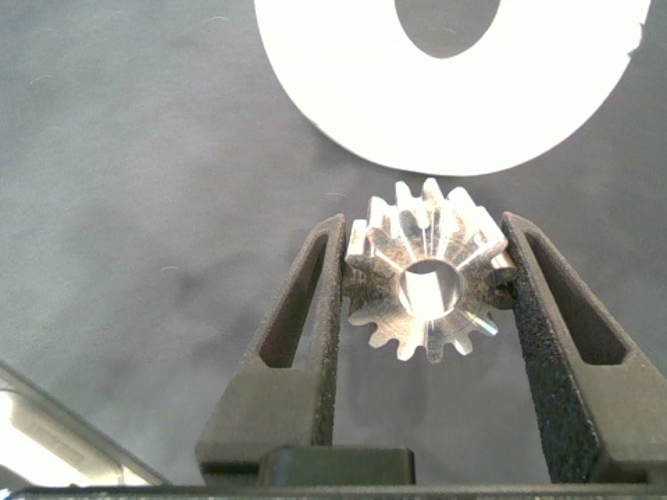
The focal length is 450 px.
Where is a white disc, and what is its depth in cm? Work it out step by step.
Position in the image: (459, 115)
Endpoints: (284, 87), (613, 87)
Size in pixels = 613 - 284 = 329 px
Actual size ≈ 12.6 cm
Depth = focal length × actual size / size in pixels = 450 × 12.6 / 329 = 17.2 cm
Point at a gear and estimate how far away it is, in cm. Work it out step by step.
Position in the image: (427, 259)
Endpoints: (430, 179), (430, 360)
Size in pixels = 360 - 179 = 181 px
Actual size ≈ 4.7 cm
Depth = focal length × actual size / size in pixels = 450 × 4.7 / 181 = 11.7 cm
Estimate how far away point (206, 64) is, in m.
0.18
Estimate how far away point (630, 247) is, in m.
0.20
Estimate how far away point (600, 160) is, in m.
0.19
